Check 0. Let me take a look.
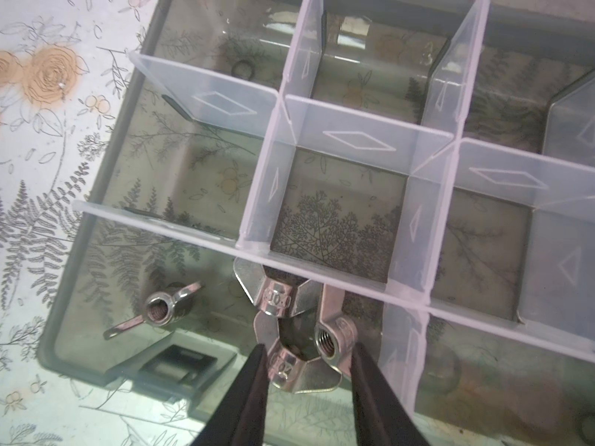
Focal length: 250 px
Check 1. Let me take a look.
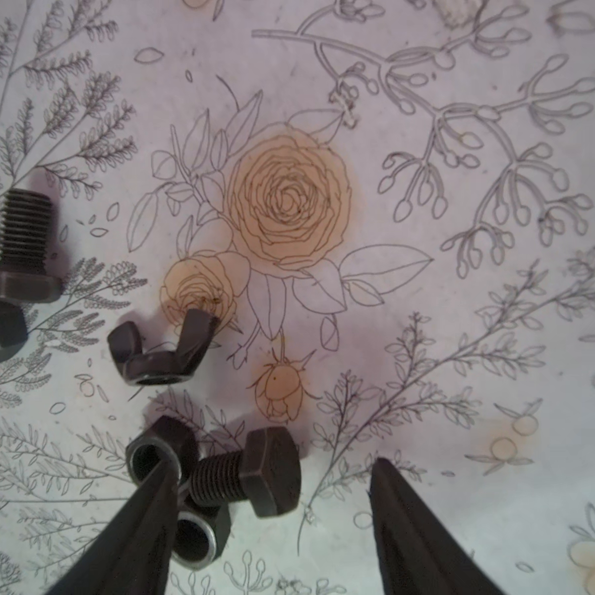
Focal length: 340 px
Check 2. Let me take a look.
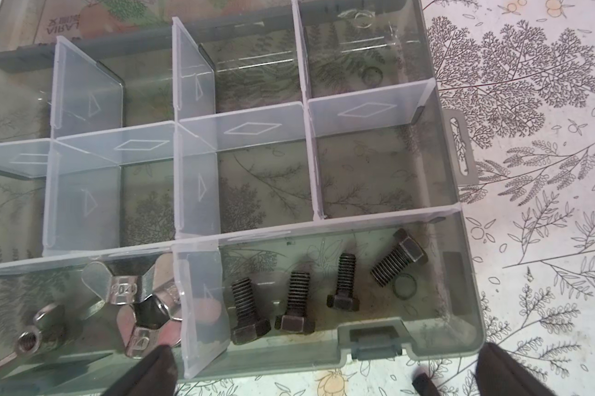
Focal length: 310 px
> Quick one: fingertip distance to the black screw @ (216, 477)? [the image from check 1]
0.017 m
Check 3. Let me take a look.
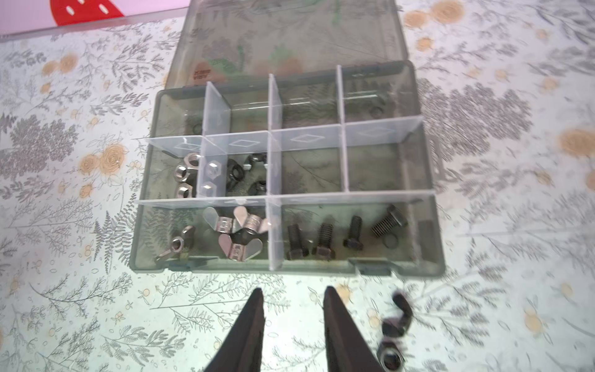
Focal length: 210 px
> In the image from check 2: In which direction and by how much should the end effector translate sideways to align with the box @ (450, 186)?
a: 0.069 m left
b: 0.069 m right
b
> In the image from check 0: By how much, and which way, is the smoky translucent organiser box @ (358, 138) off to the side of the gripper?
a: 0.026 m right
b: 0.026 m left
a
